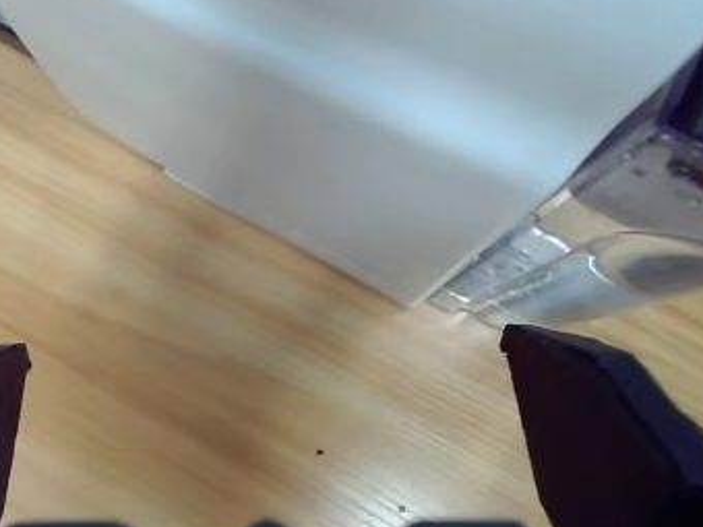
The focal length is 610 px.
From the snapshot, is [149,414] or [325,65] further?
[149,414]

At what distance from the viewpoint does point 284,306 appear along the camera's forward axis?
268 millimetres

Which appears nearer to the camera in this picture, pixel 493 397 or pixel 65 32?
pixel 65 32

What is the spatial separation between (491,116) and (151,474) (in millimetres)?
199

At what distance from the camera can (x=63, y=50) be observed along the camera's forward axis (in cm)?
20.9

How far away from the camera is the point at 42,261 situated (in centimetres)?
26.2

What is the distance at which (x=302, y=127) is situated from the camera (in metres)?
0.17

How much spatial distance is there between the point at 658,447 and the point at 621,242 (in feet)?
0.26

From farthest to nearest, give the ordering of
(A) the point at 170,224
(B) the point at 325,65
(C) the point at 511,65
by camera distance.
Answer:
(A) the point at 170,224, (B) the point at 325,65, (C) the point at 511,65

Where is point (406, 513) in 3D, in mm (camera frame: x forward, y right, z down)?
(253, 24, 106)

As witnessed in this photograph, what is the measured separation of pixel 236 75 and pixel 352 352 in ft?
0.46

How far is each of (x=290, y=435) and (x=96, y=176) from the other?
0.14 m

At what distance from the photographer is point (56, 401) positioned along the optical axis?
248 mm

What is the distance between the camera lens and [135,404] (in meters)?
0.25

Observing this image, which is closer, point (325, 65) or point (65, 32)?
point (325, 65)

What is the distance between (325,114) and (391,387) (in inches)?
5.61

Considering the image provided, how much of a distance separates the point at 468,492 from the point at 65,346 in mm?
186

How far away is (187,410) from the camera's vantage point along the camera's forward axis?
0.25 metres

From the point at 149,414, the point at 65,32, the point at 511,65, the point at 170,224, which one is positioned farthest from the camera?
the point at 170,224

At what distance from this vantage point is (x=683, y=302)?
284 mm

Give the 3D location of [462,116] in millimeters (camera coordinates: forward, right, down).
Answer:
(130, 21, -28)

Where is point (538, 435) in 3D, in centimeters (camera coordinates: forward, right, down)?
(10.9, 3.3, 3.0)

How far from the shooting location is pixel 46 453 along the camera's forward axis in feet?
0.80
